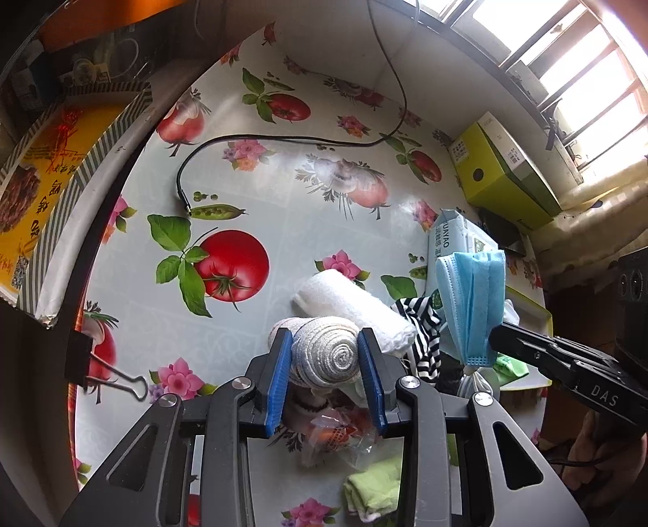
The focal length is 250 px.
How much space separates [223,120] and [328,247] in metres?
0.209

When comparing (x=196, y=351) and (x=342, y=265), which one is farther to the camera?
(x=342, y=265)

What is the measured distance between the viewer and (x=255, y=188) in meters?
0.244

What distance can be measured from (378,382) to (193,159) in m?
0.270

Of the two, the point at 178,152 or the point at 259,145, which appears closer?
the point at 178,152

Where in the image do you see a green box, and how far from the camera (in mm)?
[506, 174], 305 mm

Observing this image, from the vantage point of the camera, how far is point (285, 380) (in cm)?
9.5

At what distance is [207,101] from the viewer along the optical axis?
0.754 ft

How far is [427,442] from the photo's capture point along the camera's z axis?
0.052 m

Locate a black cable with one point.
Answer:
(283, 137)

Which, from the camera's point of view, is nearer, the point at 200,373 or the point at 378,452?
the point at 200,373

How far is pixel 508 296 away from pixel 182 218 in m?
0.457

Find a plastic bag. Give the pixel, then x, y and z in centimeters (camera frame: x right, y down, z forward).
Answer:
[336, 438], at (1.1, 13.2, 16.5)

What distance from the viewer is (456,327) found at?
0.514ft

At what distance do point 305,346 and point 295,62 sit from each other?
0.479 metres

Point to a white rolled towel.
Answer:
(352, 308)

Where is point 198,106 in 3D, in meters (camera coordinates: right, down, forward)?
(-0.147, -0.197, 0.221)

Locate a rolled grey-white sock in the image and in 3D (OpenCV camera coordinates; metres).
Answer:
(326, 359), at (0.002, 0.042, 0.114)

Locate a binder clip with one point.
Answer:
[97, 365]

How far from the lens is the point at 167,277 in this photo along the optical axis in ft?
0.614

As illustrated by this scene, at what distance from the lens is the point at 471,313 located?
153 mm

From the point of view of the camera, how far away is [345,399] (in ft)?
0.680

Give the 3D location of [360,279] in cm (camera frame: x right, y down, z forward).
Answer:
(3.9, 0.8, 25.3)
